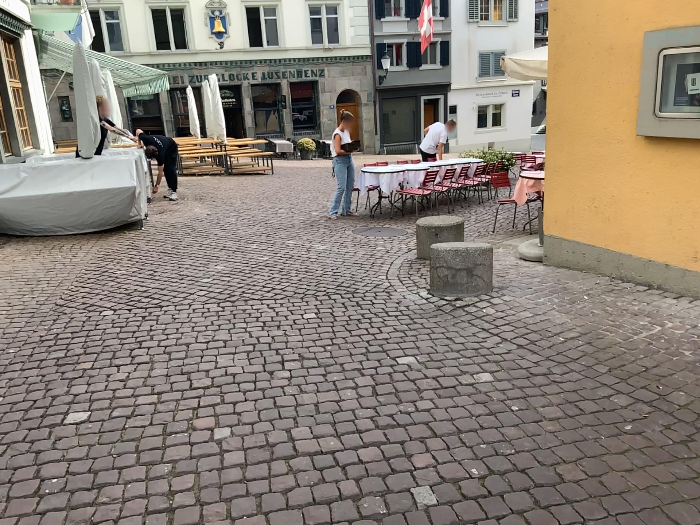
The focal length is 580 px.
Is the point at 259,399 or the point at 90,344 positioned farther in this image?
the point at 90,344

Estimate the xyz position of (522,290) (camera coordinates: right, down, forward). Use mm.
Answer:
(1383, 210, 4535)

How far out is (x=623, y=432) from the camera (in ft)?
8.38

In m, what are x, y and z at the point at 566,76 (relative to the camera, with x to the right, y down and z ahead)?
(1.77, -1.49, 4.67)

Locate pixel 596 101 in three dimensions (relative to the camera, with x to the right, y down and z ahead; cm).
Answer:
(193, -124, 448)

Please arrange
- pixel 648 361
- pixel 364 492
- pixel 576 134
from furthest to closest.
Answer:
1. pixel 576 134
2. pixel 648 361
3. pixel 364 492

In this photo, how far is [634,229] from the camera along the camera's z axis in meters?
4.37

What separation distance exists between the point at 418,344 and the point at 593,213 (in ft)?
6.90

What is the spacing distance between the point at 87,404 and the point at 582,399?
2455 millimetres

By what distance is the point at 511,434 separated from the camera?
255cm

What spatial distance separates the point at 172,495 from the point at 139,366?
132 centimetres

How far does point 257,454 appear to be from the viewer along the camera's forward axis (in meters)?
2.46

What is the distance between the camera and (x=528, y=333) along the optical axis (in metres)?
3.70

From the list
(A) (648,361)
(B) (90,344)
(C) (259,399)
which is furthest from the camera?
(B) (90,344)

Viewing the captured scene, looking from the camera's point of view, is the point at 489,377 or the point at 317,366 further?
the point at 317,366

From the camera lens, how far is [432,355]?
3430mm

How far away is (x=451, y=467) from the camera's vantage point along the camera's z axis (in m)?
2.31

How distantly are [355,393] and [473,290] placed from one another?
1.84m

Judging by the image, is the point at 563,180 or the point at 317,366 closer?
the point at 317,366

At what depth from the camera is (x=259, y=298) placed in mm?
4609

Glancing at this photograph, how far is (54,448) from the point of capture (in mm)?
2561

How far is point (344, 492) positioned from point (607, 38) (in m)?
3.81

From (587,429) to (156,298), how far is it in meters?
3.37
